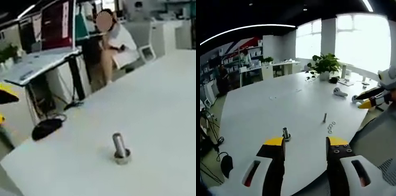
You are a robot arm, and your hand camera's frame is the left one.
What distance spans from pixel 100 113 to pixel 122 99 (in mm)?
105

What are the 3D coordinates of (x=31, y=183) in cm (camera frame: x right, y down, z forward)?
(-17.3, 18.6, 43.6)

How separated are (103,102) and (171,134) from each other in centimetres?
32.6

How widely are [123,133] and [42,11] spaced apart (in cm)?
81.9

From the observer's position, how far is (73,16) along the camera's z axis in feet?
2.445

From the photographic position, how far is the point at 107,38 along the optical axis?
2.394 meters

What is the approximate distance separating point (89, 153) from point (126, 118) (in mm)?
163

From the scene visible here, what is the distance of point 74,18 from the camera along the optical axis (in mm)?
747

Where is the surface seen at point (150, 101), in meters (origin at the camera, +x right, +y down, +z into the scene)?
(0.170, 0.010, 0.632)

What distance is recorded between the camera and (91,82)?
2.648 meters

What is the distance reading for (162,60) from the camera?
41.25 inches

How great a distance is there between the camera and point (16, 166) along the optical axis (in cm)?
51.8

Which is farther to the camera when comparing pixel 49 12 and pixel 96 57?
pixel 96 57

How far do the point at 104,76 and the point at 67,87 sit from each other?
464 mm

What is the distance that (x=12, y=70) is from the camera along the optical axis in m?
1.008

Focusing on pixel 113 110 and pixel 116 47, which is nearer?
pixel 113 110

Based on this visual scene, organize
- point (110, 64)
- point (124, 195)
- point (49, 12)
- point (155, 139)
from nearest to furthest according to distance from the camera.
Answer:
point (124, 195)
point (155, 139)
point (49, 12)
point (110, 64)

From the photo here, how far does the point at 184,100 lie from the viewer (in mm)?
582

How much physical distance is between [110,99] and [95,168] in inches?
13.55

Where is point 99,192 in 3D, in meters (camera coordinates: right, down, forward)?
(-0.007, 0.174, 0.352)

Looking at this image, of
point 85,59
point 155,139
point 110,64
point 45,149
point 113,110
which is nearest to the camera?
point 155,139

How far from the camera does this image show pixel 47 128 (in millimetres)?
624

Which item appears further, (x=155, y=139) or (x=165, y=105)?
(x=165, y=105)
